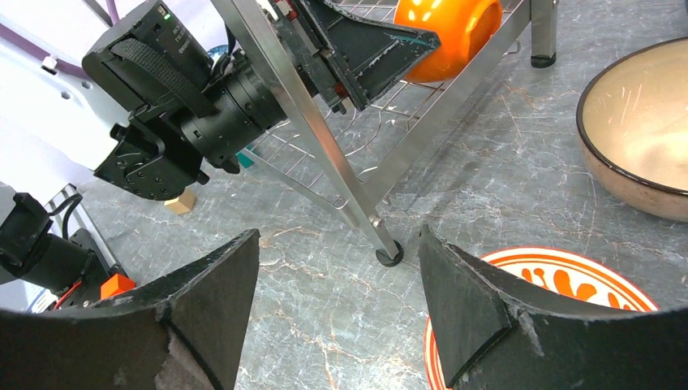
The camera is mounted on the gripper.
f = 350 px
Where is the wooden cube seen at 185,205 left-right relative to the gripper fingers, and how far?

left 8.2 in

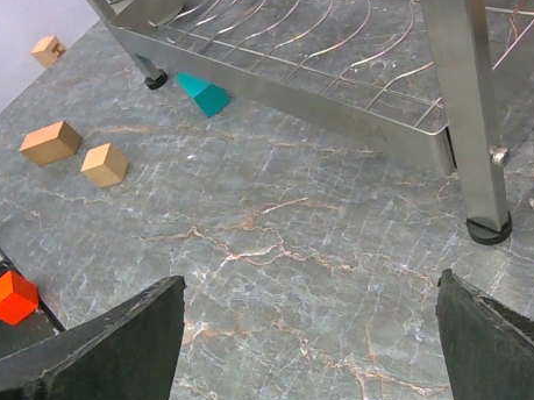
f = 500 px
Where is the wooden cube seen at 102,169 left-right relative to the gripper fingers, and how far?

left 7.0 in

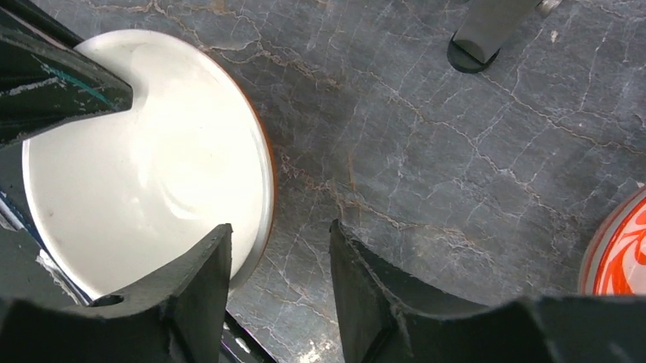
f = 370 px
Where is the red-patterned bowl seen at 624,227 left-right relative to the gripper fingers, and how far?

right 4.4 in

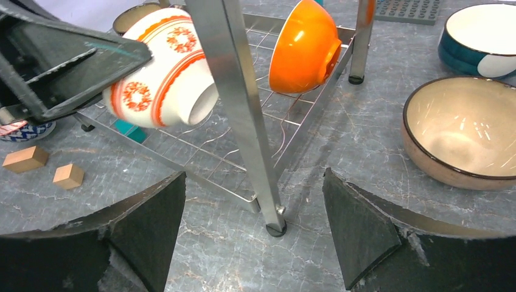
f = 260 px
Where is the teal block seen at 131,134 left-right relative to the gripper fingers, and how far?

left 7.4 in

